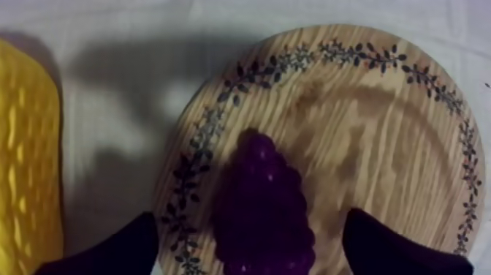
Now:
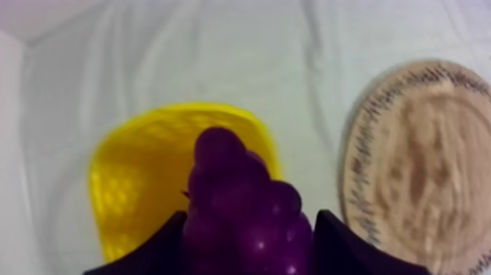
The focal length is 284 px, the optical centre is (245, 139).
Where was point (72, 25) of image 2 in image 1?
out of view
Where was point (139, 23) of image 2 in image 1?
out of view
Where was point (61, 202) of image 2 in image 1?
out of view
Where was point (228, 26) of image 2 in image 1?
out of view
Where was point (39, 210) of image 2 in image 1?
out of view
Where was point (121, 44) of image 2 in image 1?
out of view
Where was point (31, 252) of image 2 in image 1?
out of view
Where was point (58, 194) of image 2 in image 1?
out of view
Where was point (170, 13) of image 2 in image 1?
out of view
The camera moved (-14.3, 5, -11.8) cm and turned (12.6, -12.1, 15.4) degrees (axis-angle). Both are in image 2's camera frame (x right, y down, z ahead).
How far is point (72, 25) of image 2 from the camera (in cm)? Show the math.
In image 1: out of view, so can't triangulate
Depth ≈ 44.5 cm
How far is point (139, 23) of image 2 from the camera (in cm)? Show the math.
In image 1: out of view, so can't triangulate
Depth ≈ 42.0 cm
